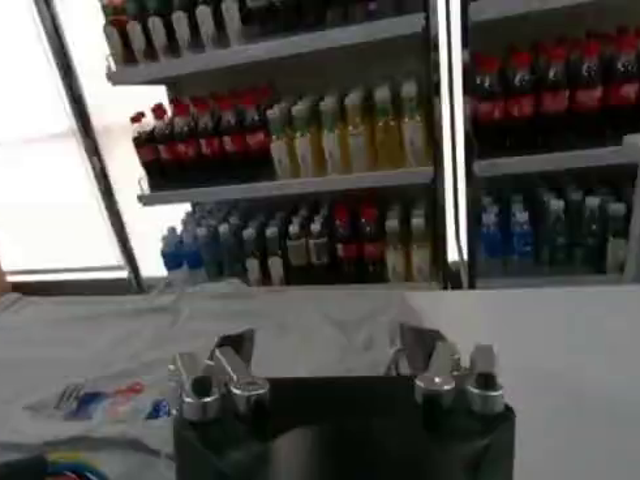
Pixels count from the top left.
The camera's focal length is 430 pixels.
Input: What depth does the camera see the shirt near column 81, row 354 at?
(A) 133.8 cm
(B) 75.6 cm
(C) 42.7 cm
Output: (C) 42.7 cm
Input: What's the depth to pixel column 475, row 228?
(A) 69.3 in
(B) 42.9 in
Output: (B) 42.9 in
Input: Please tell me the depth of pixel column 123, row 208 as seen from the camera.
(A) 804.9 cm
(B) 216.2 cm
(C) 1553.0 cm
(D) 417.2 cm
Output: (B) 216.2 cm
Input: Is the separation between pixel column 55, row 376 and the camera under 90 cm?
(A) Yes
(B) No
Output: (A) Yes
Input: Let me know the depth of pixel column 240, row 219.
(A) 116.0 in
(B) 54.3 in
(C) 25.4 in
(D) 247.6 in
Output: (B) 54.3 in
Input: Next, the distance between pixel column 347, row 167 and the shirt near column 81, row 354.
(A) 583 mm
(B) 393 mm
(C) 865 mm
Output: (C) 865 mm
